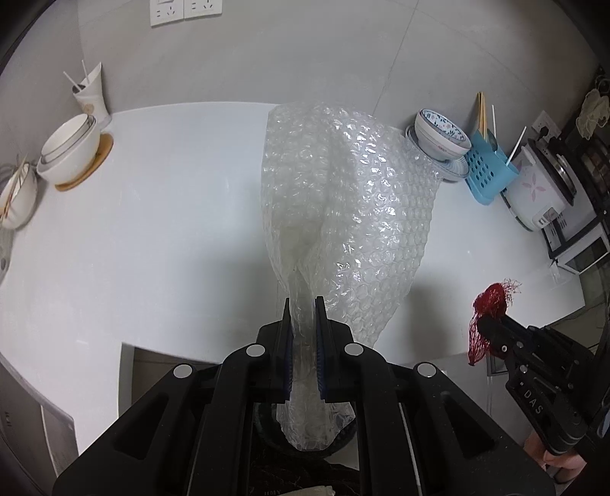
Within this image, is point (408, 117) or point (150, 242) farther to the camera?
point (408, 117)

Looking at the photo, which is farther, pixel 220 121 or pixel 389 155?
pixel 220 121

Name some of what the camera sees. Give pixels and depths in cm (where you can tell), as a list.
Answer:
- red net (489, 305)
- wooden coaster (104, 150)
- paper cup (92, 95)
- white counter (152, 229): 29.7 cm

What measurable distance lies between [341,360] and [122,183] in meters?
0.46

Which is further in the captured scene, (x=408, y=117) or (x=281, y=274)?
(x=408, y=117)

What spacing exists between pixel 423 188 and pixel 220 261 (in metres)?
0.25

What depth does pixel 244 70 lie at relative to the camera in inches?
15.76

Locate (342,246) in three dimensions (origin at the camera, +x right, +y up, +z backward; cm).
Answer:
(2.2, 0.2, -12.8)

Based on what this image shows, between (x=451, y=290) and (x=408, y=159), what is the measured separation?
0.916 feet

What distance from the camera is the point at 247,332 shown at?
0.851 ft

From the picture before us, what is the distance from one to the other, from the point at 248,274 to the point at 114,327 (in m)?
0.21

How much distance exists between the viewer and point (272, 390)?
62 mm

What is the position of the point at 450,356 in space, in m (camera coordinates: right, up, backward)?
(0.226, -0.161, -0.280)

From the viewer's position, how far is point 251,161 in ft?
1.26

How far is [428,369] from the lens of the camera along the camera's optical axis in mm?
61

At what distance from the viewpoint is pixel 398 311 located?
0.30 metres

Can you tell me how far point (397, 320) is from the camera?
0.964ft

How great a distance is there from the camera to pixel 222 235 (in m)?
0.31
